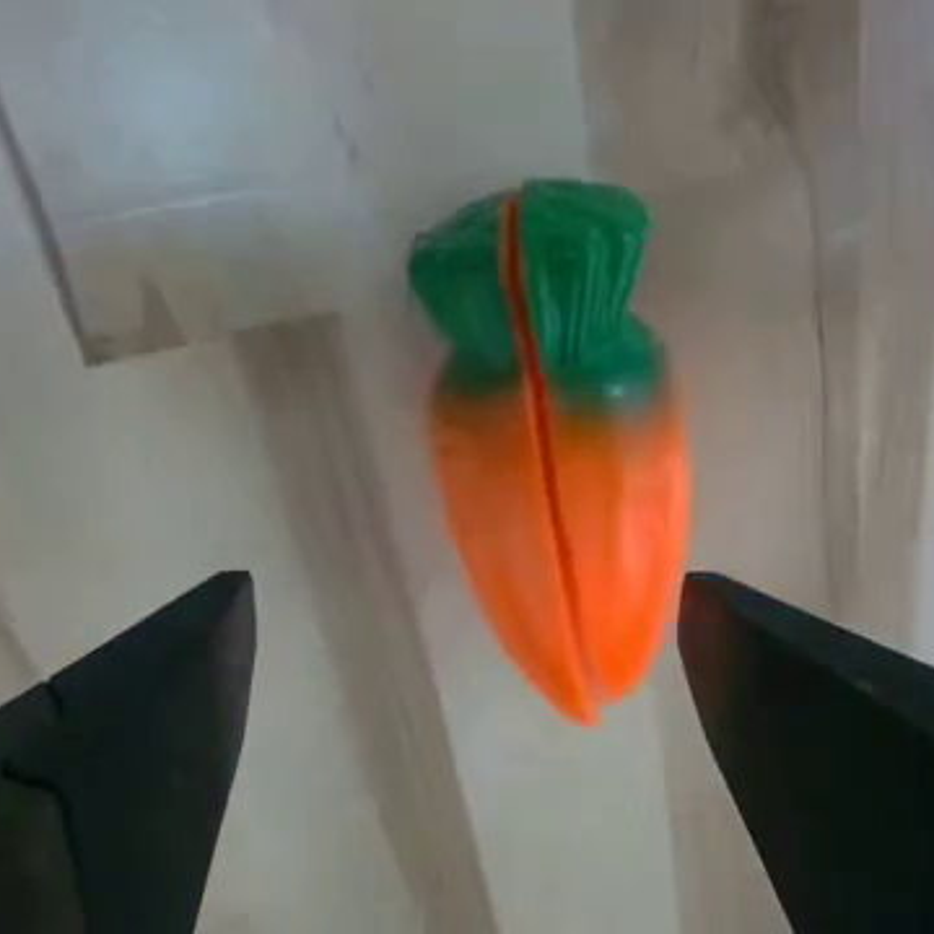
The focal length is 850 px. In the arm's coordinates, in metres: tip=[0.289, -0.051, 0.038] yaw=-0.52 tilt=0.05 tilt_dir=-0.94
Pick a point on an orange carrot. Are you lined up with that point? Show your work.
Orange carrot: pixel (559, 481)
Spot straight below the gripper: (475, 536)
Offset right in the image ≈ 0.012 m
Offset up in the image ≈ 0.011 m
Image right, in the arm's axes = (cos(yaw), sin(yaw)) = (cos(-0.52), sin(-0.52)) = (0.868, -0.497)
Image up, in the arm's axes = (-sin(yaw), cos(yaw)) = (0.497, 0.868)
Move = offset right × image right + offset up × image up = 0.012 × (0.868, -0.497) + 0.011 × (0.497, 0.868) = (0.016, 0.004) m
New position = tip + move = (0.289, -0.051) + (0.016, 0.004) = (0.305, -0.047) m
Length of the move = √(0.016² + 0.004²) = 0.016 m
Lined up (within 0.02 m)? 0.016 < 0.02, so yes
